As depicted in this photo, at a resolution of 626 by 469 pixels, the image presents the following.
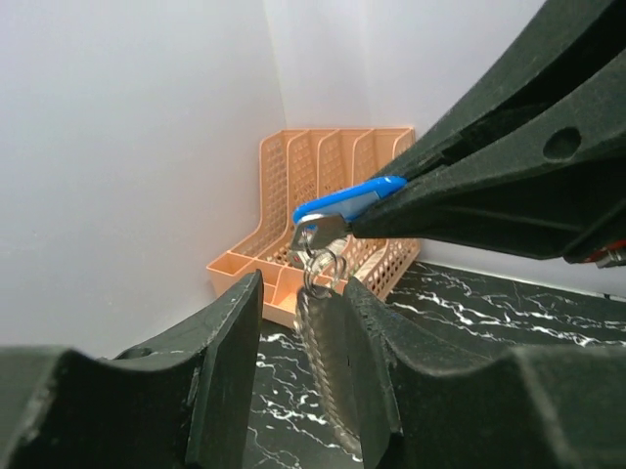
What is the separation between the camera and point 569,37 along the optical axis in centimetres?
9.9

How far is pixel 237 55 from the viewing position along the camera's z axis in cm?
77.6

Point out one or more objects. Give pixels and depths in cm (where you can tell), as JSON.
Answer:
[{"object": "keyring", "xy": [328, 366]}, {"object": "blue-headed key", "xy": [344, 203], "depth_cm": 14.5}, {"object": "small wire ring", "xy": [323, 266]}]

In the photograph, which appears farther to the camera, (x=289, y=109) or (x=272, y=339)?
(x=289, y=109)

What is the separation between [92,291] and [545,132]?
68.9cm

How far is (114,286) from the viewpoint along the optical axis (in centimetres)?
66.3

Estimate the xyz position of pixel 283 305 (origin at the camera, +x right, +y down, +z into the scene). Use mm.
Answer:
(-42, 128, 722)

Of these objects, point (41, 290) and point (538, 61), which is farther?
point (41, 290)

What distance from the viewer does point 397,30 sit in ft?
2.148

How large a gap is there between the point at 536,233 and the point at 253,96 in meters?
0.775

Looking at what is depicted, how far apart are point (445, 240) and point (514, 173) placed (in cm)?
4.9

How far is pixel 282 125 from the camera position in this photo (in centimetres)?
90.5

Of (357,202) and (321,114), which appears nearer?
(357,202)

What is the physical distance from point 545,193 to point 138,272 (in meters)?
0.688

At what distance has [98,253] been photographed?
0.634 metres

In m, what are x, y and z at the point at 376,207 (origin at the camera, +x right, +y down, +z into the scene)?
(0.027, -0.011, 0.145)

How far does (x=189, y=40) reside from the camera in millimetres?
694

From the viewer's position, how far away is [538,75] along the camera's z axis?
106mm
